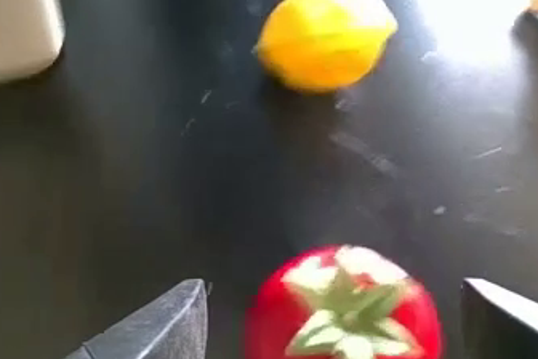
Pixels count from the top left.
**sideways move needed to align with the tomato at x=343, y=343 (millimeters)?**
4 to the right

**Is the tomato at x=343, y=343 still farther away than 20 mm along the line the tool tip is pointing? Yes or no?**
Yes

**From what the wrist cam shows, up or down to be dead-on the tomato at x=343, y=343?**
down

